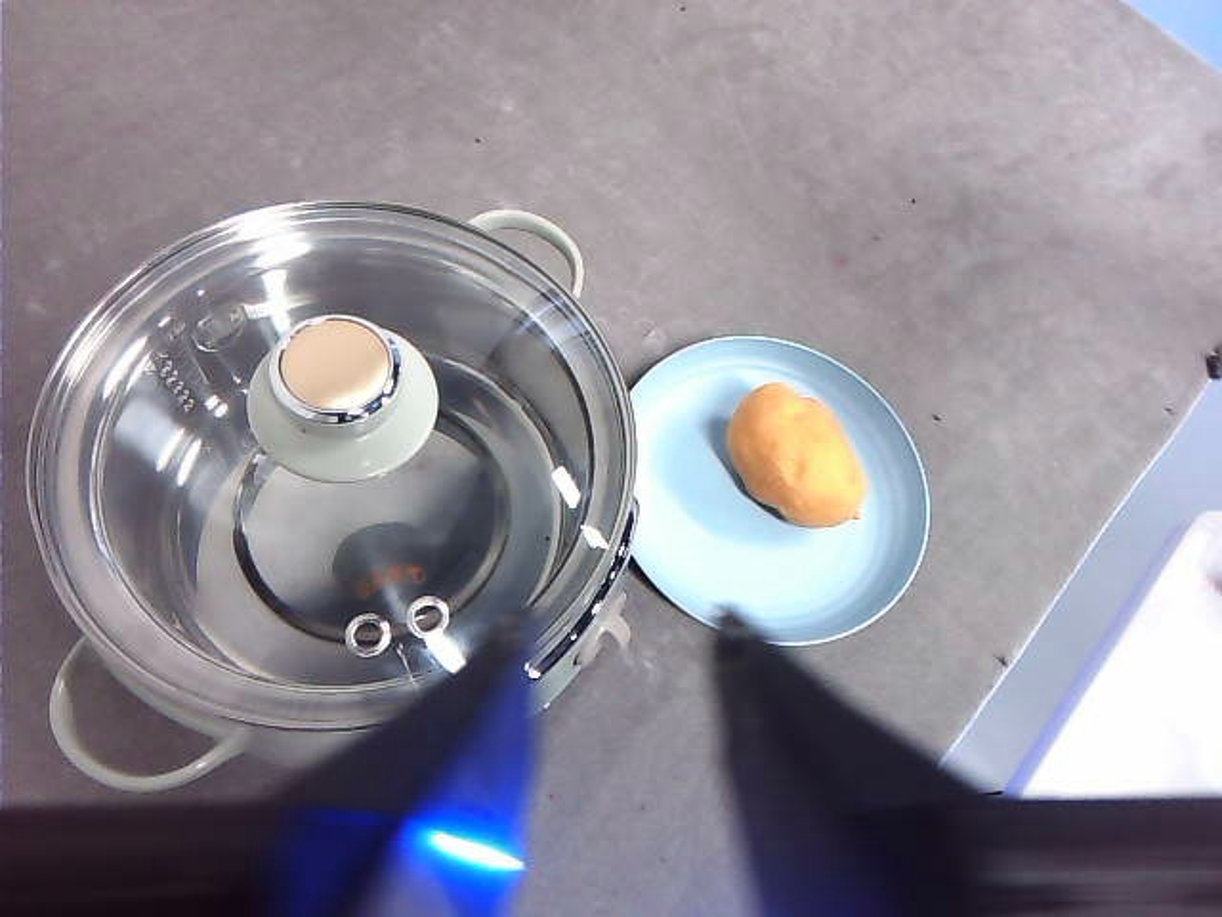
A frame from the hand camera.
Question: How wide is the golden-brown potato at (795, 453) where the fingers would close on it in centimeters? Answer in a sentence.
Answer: It measures about 6.8 centimetres.

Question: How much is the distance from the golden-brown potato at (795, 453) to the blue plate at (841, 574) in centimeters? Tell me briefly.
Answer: ~8.4 centimetres

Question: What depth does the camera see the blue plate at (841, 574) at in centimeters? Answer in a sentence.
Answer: It's about 52.5 centimetres away.

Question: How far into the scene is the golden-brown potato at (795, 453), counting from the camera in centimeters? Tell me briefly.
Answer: About 49.9 centimetres from the camera.

